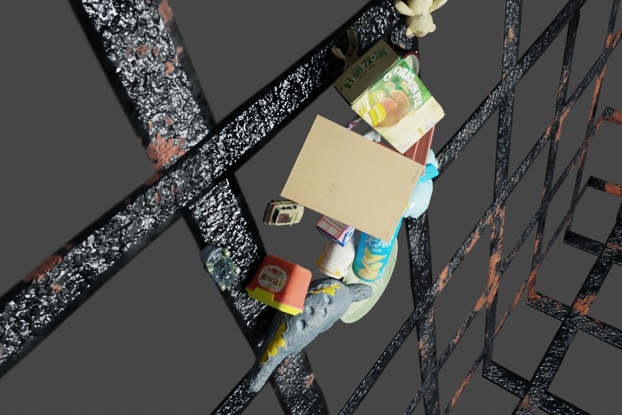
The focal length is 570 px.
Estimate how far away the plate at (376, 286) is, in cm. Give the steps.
Edges: (395, 239), (344, 323)
Physical span ≈ 22.3 cm
Apparent span = sqrt((395 - 344)^2 + (323 - 239)^2) = 98 px
Depth = focal length * physical span / apparent span = 570 * 22.3 / 98 = 129.7 cm
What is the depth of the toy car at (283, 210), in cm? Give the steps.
Edges: (264, 212), (303, 212)
Physical span ≈ 6.6 cm
Apparent span = 303 - 264 = 39 px
Depth = focal length * physical span / apparent span = 570 * 6.6 / 39 = 96.5 cm
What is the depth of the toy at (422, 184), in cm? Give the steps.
Edges: (432, 151), (406, 217)
Physical span ≈ 16.8 cm
Apparent span = sqrt((432 - 406)^2 + (217 - 151)^2) = 71 px
Depth = focal length * physical span / apparent span = 570 * 16.8 / 71 = 134.9 cm
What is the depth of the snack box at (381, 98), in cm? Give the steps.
Edges: (347, 31), (438, 122)
Physical span ≈ 22.4 cm
Apparent span = sqrt((438 - 347)^2 + (122 - 31)^2) = 129 px
Depth = focal length * physical span / apparent span = 570 * 22.4 / 129 = 99.0 cm
